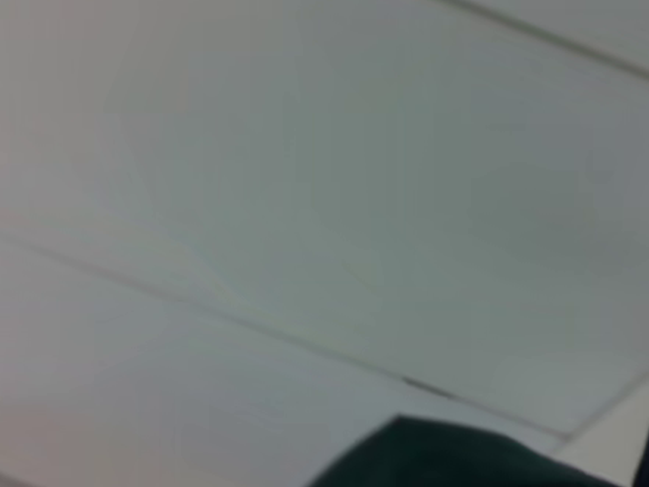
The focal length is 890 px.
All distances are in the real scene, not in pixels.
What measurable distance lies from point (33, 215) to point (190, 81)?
0.713 ft

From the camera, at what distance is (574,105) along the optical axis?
435 millimetres

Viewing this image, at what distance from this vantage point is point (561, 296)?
0.554 metres

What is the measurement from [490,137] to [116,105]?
0.722 feet

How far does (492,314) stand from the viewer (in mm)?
589

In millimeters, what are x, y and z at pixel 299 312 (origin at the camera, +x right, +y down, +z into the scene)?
(-18, 51, 657)

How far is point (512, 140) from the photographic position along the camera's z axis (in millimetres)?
464

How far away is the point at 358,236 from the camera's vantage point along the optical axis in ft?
1.851

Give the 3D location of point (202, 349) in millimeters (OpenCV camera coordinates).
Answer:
(-102, 89, 751)

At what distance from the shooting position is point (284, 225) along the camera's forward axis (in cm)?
57.9

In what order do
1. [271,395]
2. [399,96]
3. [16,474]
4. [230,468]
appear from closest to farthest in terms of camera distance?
[399,96] → [271,395] → [230,468] → [16,474]

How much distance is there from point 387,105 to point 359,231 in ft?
0.362

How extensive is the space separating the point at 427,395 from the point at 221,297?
17.9 cm

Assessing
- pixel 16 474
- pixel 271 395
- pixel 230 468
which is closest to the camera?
pixel 271 395

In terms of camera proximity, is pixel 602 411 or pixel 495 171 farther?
pixel 602 411

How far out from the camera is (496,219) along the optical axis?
51.5cm

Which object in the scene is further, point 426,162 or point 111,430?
point 111,430

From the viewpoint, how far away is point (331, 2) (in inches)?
17.05

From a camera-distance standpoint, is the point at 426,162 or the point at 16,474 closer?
the point at 426,162

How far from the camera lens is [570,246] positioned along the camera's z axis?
1.687 ft

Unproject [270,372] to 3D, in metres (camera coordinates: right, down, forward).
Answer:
(-0.046, 0.109, 0.750)

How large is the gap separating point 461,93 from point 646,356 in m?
0.244

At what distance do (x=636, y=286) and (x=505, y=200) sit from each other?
0.102 metres
